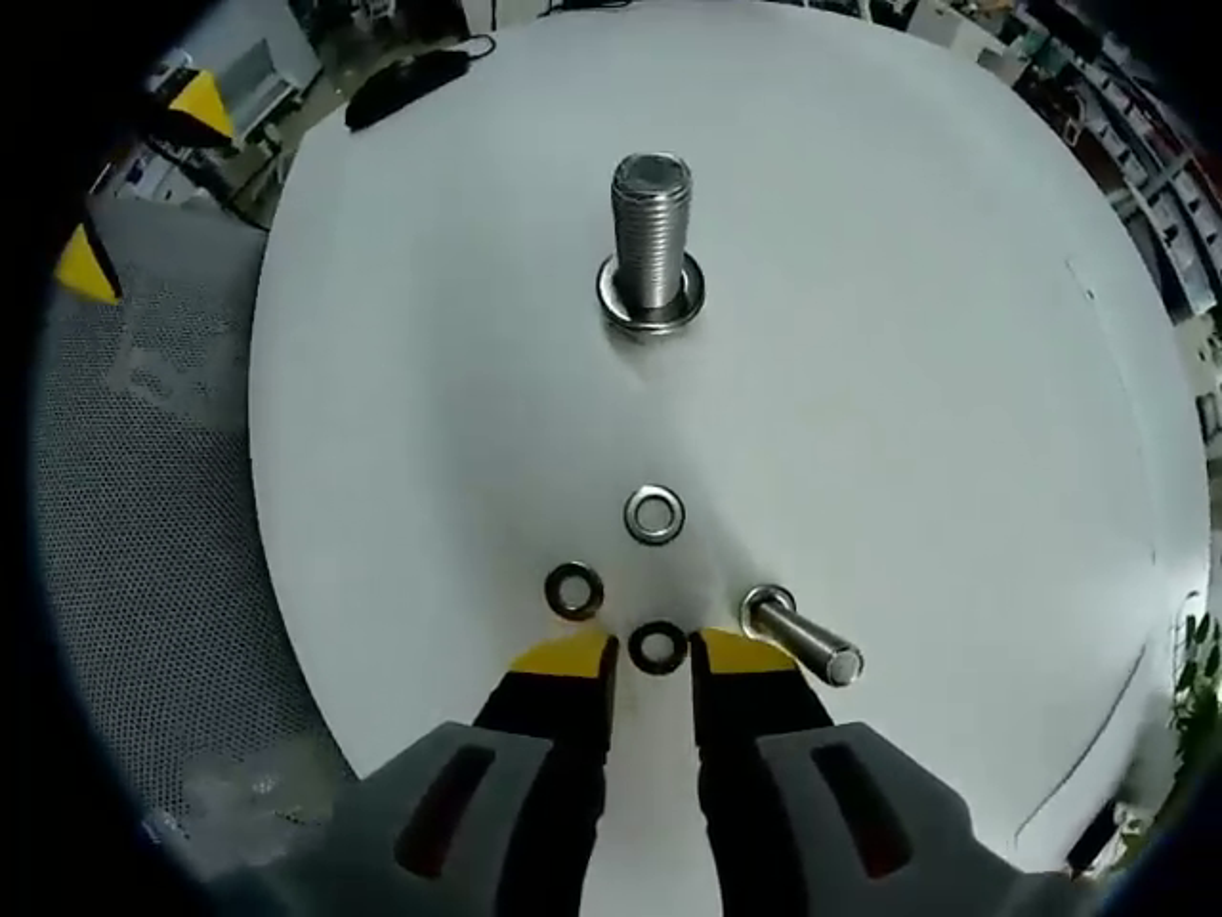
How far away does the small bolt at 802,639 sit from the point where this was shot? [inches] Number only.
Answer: 3.3
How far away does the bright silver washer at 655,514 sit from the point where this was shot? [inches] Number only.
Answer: 5.1
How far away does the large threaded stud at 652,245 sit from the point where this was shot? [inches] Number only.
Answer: 3.7
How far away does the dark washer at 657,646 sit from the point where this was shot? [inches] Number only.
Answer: 4.8
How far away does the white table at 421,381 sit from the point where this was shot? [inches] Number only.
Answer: 5.5
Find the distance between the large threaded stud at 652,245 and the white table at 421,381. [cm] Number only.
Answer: 10.2
